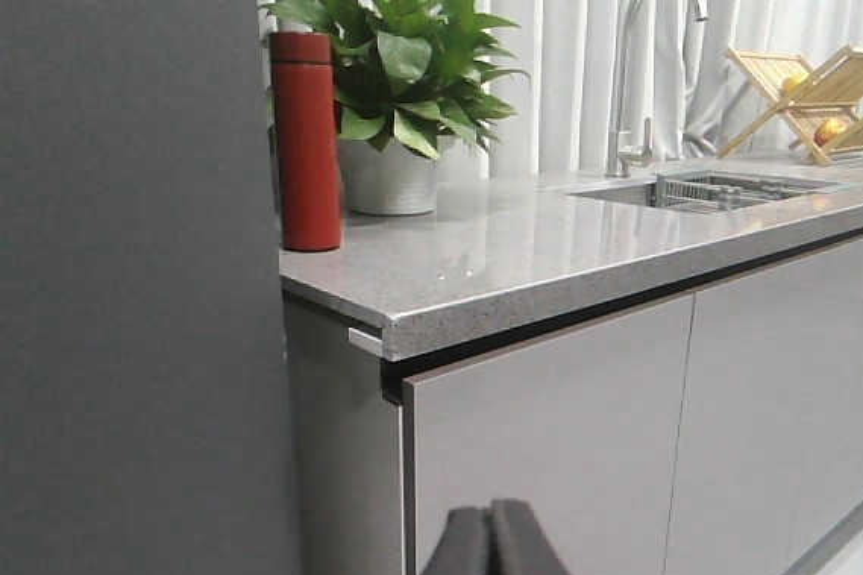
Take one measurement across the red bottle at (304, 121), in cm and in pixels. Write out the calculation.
Actual span: about 24.4 cm
Endpoints: (299, 31), (313, 250)
Span in pixels = sqrt((313 - 299)^2 + (250 - 31)^2) = 219 px
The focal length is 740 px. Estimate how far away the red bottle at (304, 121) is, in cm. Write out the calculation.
Depth = focal length * actual span / span in pixels = 740 * 24.4 / 219 = 82.4 cm
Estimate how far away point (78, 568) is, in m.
0.571
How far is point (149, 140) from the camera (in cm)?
53.6
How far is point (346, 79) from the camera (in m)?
1.058
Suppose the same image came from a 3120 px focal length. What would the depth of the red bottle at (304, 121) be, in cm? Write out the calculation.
Depth = focal length * actual span / span in pixels = 3120 * 24.4 / 219 = 347.6 cm
